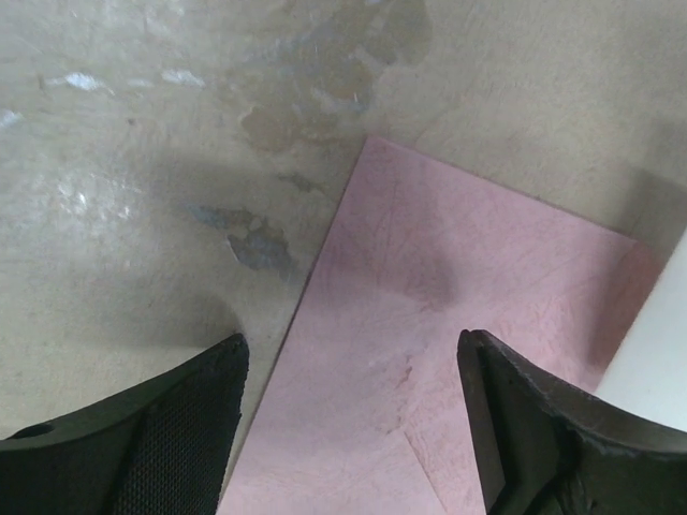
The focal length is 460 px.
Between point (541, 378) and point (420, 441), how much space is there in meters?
0.099

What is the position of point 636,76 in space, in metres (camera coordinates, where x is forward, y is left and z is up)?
(0.135, -0.091, 0.056)

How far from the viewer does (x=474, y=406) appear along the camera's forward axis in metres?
0.126

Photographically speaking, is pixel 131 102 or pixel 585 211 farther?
pixel 585 211

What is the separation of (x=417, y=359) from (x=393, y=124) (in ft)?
0.286

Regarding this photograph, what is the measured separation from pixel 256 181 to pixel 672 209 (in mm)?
150

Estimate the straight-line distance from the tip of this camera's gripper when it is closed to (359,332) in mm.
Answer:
13

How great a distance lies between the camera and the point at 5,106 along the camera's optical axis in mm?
115

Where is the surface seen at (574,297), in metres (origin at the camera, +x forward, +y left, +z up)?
(0.170, -0.089, -0.016)

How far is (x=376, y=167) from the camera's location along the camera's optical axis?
0.444 feet

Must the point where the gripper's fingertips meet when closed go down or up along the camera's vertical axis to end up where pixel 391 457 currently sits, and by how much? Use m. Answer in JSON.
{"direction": "down", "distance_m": 0.060}

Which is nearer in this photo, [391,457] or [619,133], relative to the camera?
[619,133]

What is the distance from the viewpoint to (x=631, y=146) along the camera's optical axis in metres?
0.146

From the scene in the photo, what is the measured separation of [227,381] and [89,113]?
7.5 centimetres

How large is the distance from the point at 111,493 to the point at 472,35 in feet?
0.422

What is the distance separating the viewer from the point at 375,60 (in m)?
0.122

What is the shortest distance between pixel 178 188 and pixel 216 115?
23 millimetres

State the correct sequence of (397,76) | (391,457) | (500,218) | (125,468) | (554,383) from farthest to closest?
(391,457), (500,218), (397,76), (554,383), (125,468)

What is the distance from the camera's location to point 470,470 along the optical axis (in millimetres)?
208

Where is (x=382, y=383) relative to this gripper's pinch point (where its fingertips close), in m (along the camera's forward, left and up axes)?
(0.026, -0.009, -0.022)

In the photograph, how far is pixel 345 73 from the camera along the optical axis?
12.2cm

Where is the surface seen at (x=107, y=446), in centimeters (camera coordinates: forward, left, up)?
(7.0, 3.4, -2.8)

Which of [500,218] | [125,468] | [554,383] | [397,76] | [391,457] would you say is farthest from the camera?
[391,457]

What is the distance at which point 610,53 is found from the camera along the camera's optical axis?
130mm

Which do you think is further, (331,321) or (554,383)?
(331,321)

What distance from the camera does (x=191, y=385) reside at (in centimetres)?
10.2

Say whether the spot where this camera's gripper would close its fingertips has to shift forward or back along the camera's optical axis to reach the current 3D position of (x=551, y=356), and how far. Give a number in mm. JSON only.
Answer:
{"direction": "forward", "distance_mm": 34}
